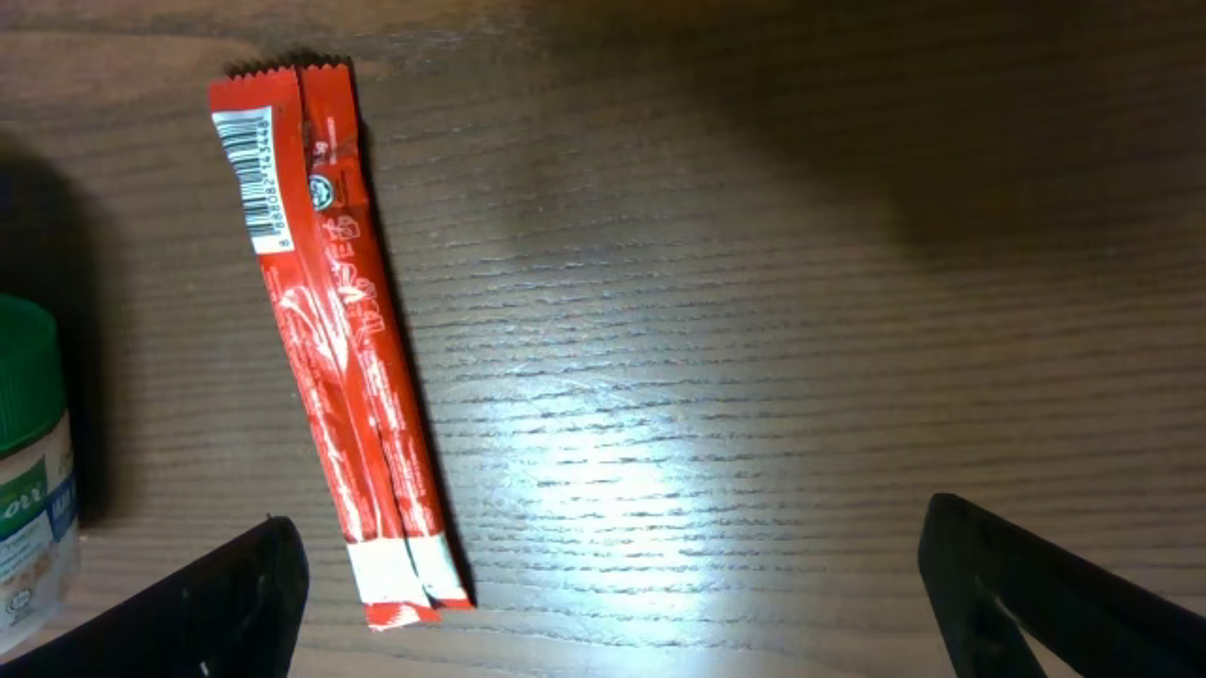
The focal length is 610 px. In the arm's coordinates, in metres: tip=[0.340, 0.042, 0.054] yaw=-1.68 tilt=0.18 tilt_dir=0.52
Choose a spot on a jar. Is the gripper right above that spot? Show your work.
Jar: at (40, 530)
Going straight down, the gripper lands at: (626, 402)
Error right in the picture ≈ -0.151 m
Error up in the picture ≈ -0.034 m
Picture right, in the arm's axes = (cos(yaw), sin(yaw)) = (cos(-1.68), sin(-1.68)) = (-0.109, -0.994)
Picture up, in the arm's axes = (-sin(yaw), cos(yaw)) = (0.994, -0.109)
Move = error right × picture right + error up × picture up = -0.151 × (-0.109, -0.994) + (-0.034) × (0.994, -0.109) = (-0.017, 0.154) m
New position = tip + move = (0.340, 0.042) + (-0.017, 0.154) = (0.323, 0.196) m
Length of the move = √((-0.017)² + 0.154²) = 0.155 m
Lined up (within 0.02 m)? 0.155 ≥ 0.02, so no
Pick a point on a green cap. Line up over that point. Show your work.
Green cap: at (31, 370)
Going straight down, the gripper lands at: (626, 402)
Error right in the picture ≈ -0.148 m
Error up in the picture ≈ 0.009 m
Picture right, in the arm's axes = (cos(yaw), sin(yaw)) = (cos(-1.68), sin(-1.68)) = (-0.109, -0.994)
Picture up, in the arm's axes = (-sin(yaw), cos(yaw)) = (0.994, -0.109)
Move = error right × picture right + error up × picture up = -0.148 × (-0.109, -0.994) + 0.009 × (0.994, -0.109) = (0.025, 0.146) m
New position = tip + move = (0.340, 0.042) + (0.025, 0.146) = (0.365, 0.188) m
Length of the move = √(0.025² + 0.146²) = 0.148 m
Lined up before moving (within 0.02 m)? 0.148 ≥ 0.02, so no
